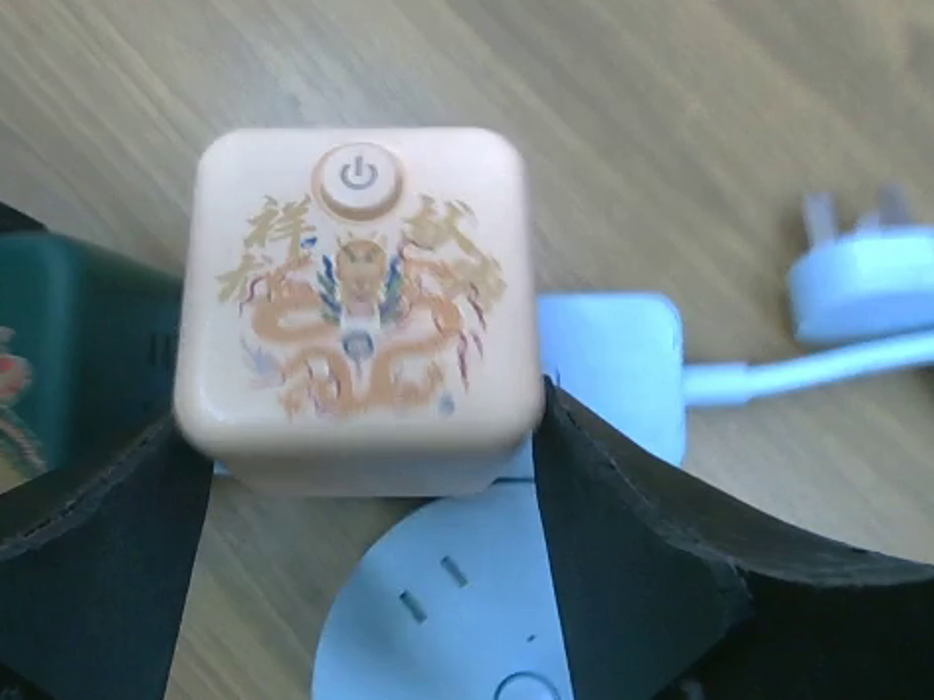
Question: If the items were listed from top to bottom as they appear in the image, would the cream adapter cube near (359,360) come before the round white power socket?
Answer: yes

Question: Measuring distance in pixels from the image's bottom edge, which of the cream adapter cube near (359,360) or the round white power socket is farther?
Answer: the cream adapter cube

